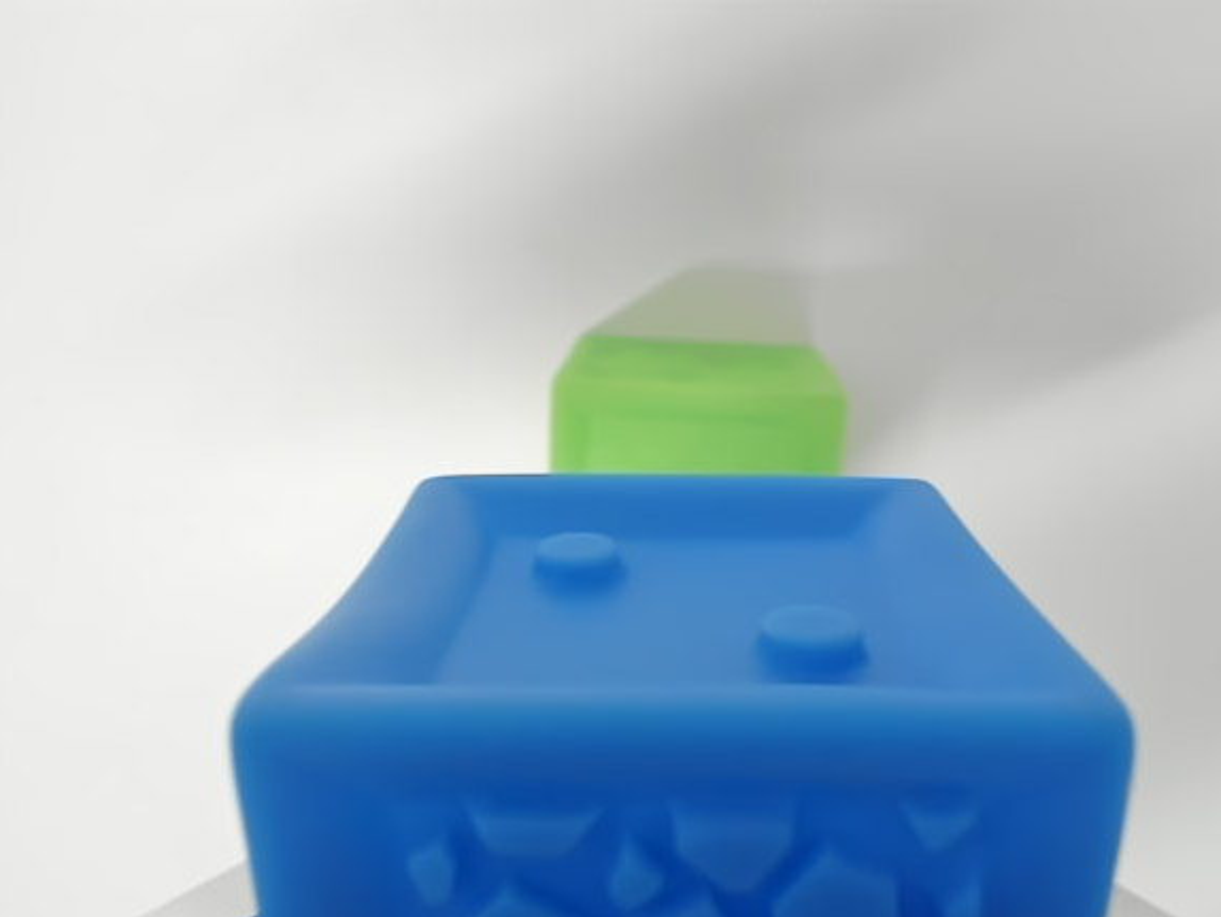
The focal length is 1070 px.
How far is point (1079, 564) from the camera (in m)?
0.257
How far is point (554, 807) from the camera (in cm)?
6.9
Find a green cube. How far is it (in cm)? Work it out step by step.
Pixel: (641, 405)
Endpoints: (554, 402), (846, 407)
Span in pixels = √((846 − 554)² + (407 − 402)²) = 292 px
True span ≈ 5.2 cm
Distance from the camera = focal length × true span ÷ span in pixels = 1070 × 5.2 ÷ 292 = 19.1 cm
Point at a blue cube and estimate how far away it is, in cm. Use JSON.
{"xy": [649, 739], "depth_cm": 6.8}
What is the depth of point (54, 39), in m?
0.225
